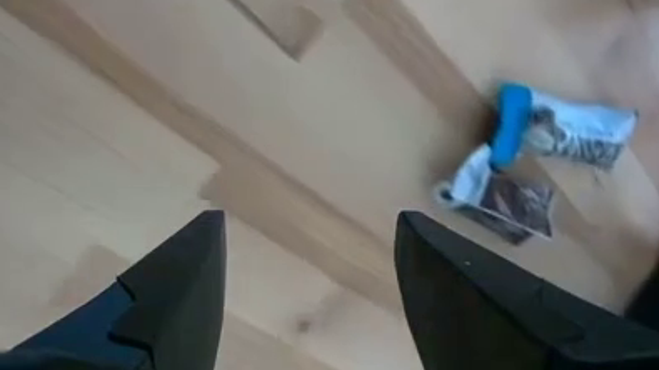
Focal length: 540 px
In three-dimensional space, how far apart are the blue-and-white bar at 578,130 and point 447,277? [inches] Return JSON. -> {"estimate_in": 8}
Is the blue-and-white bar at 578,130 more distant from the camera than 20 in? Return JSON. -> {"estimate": false}
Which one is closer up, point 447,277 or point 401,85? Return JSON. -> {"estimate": "point 447,277"}
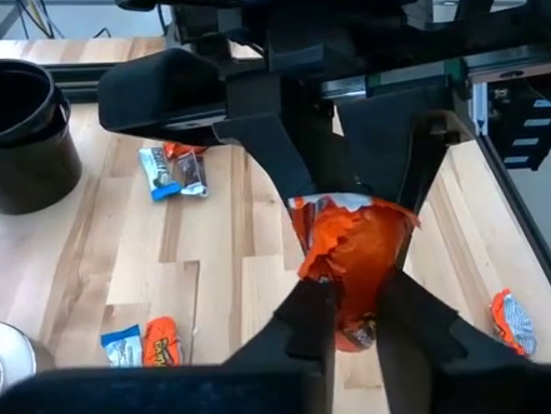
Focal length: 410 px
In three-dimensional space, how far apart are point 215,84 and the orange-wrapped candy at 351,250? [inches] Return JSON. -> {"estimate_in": 4}
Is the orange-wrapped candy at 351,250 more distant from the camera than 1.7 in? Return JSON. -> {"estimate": true}
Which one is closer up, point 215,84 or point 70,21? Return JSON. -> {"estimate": "point 215,84"}
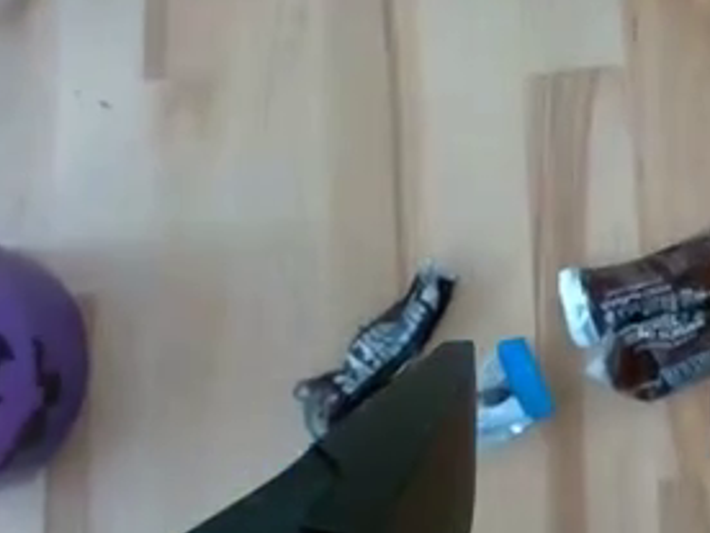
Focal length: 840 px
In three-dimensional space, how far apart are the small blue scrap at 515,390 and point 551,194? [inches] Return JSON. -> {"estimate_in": 3}
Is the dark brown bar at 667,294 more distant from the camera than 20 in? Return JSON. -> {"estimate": false}
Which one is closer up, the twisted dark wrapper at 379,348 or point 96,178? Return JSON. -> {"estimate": "twisted dark wrapper at 379,348"}
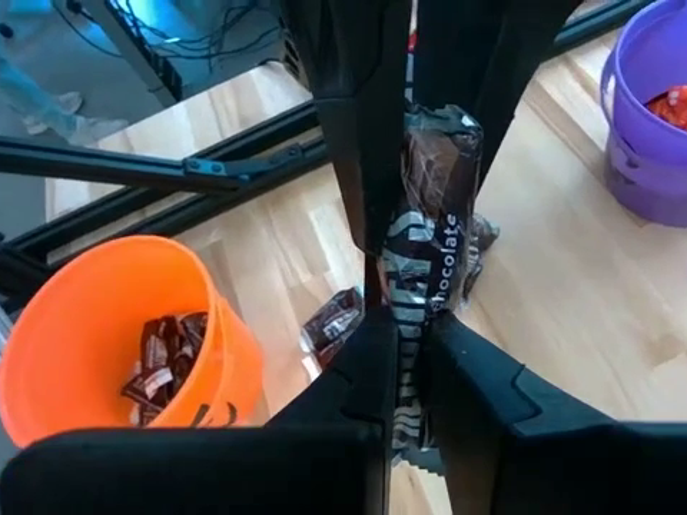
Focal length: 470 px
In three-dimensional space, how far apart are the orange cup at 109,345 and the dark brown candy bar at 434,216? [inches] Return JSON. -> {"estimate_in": 14}
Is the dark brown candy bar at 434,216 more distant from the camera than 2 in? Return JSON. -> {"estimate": true}
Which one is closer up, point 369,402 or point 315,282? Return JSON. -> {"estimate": "point 369,402"}
